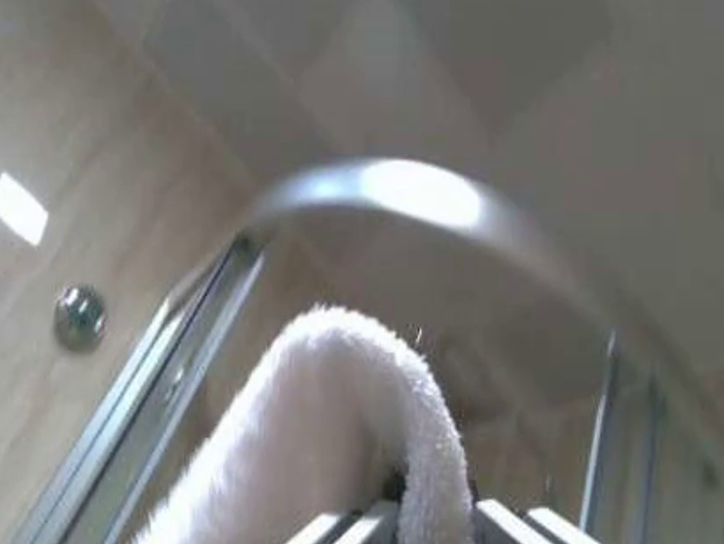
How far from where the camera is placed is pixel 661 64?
34.49 inches

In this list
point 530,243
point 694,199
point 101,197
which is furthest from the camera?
point 101,197

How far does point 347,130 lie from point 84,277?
595 mm

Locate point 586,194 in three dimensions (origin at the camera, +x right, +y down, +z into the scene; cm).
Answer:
(42.7, -11.2, 106.9)

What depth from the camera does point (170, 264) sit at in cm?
133.4

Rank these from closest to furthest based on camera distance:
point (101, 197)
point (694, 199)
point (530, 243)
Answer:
point (530, 243)
point (694, 199)
point (101, 197)

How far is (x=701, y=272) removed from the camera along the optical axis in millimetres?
1045

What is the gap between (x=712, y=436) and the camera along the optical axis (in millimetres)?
777

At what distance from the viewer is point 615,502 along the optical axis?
0.686 metres

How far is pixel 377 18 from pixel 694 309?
75.1 centimetres

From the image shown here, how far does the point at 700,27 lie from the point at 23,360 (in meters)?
1.243

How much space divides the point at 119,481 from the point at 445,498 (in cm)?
70.2

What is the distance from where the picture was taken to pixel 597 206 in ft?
3.515

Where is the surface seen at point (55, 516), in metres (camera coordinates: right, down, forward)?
(-0.549, 0.329, 1.048)

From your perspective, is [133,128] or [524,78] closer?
[524,78]

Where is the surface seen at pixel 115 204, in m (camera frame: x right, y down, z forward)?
(-0.537, -0.110, 1.298)

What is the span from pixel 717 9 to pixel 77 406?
4.020 feet

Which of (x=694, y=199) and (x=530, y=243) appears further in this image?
(x=694, y=199)

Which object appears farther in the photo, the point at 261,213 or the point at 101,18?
the point at 101,18

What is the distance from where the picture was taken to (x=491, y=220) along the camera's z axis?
0.749 m

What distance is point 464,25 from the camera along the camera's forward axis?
997mm

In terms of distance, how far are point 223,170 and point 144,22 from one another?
0.302 metres

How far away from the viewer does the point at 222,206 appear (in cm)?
145.1
